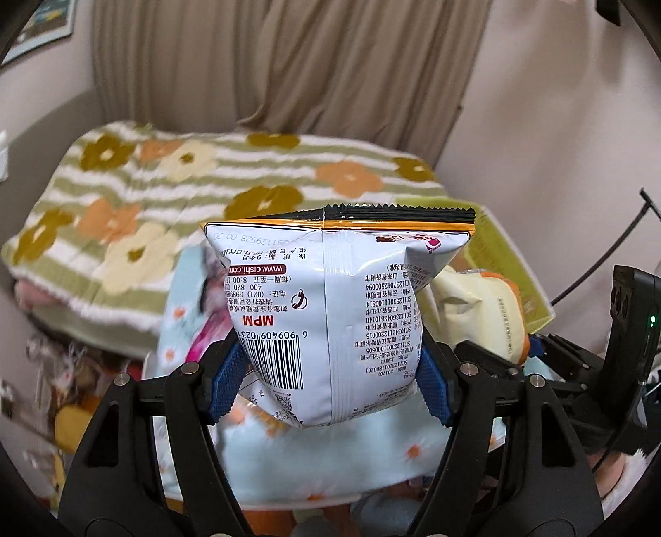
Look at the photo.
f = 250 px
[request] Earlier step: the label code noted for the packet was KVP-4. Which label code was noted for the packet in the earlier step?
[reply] The label code noted for the packet was KVP-4.
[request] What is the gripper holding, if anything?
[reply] It is holding a sealed white packet with printed text and a barcode.
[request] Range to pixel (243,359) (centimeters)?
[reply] Around 9.2 centimetres
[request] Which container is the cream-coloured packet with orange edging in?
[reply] The yellow-green basket
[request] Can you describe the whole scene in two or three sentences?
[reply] A black gripper with blue pads holds up a packet above a table with a light blue, flower-patterned surface. Behind it are a yellow-green basket and a bed with a striped, floral cover. Beige-brown curtains hang at the back of the room.
